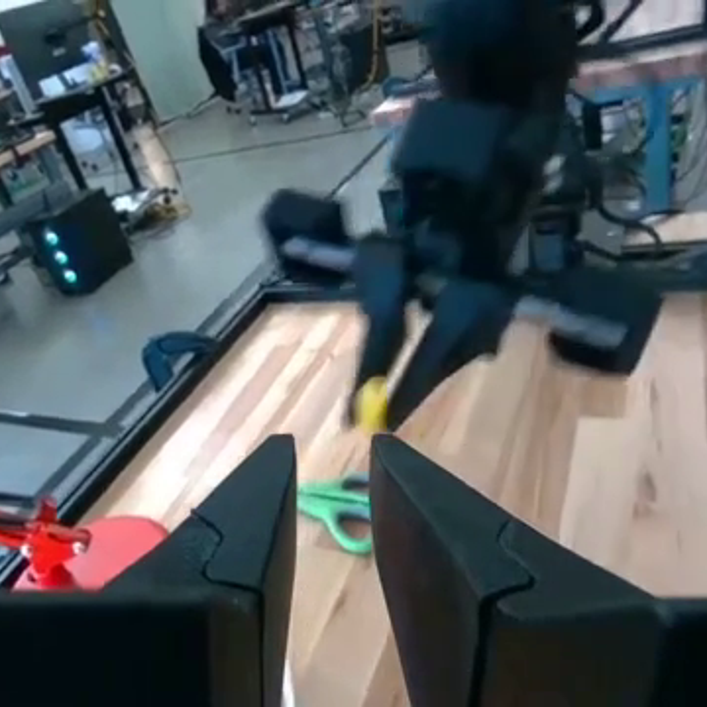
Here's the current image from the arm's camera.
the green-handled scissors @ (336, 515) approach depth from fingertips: 34 cm
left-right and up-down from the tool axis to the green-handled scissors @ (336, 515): 3 cm right and 23 cm down
